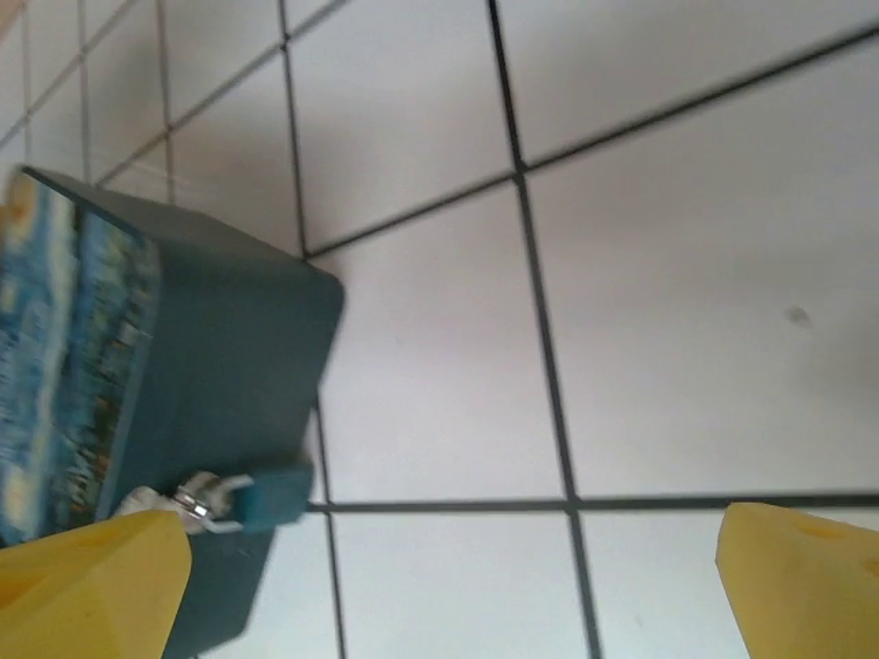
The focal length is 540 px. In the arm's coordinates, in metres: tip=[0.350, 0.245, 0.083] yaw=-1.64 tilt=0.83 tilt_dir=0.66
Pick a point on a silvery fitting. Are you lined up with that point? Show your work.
Silvery fitting: at (206, 497)
Spot straight below the gripper: (600, 482)
Gap right in the image ≈ -0.118 m
Gap up in the image ≈ -0.008 m
Image right, in the arm's axes = (cos(yaw), sin(yaw)) = (cos(-1.64), sin(-1.64)) = (-0.069, -0.998)
Image up, in the arm's axes = (-sin(yaw), cos(yaw)) = (0.998, -0.069)
Move = gap right × image right + gap up × image up = -0.118 × (-0.069, -0.998) + (-0.008) × (0.998, -0.069) = (0.000, 0.118) m
New position = tip + move = (0.350, 0.245) + (0.000, 0.118) = (0.350, 0.363) m
Distance to move = √(0.000² + 0.118²) = 0.118 m
Lined up (within 0.02 m)? 0.118 ≥ 0.02, so no
